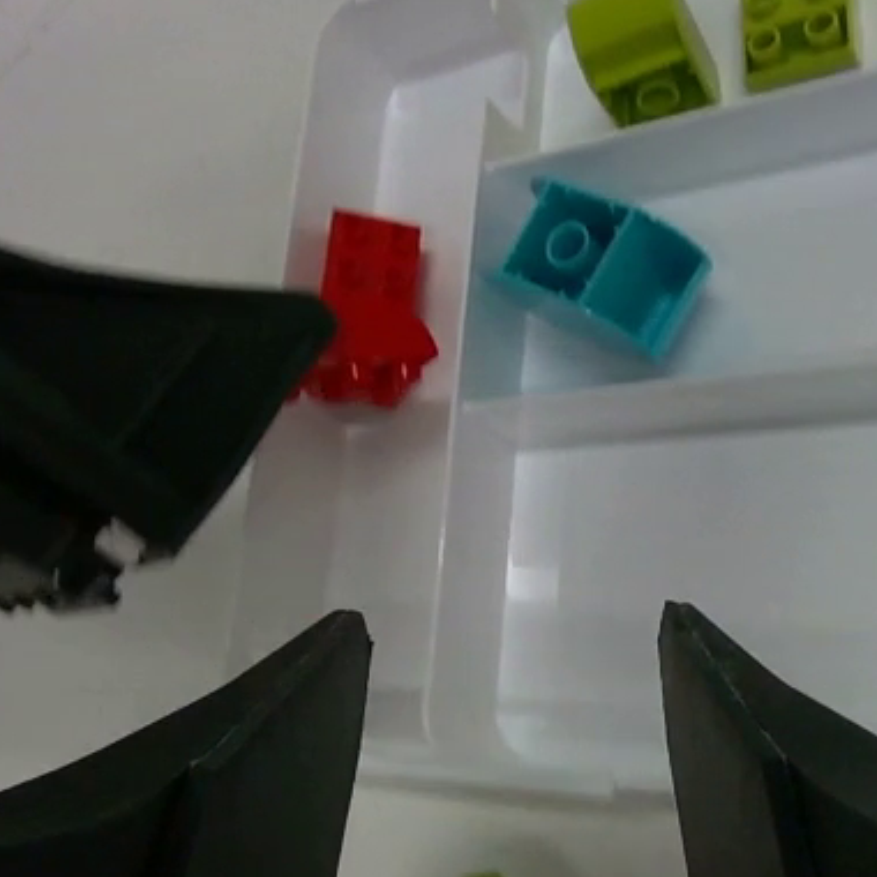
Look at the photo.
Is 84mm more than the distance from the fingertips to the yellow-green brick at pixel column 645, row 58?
No.

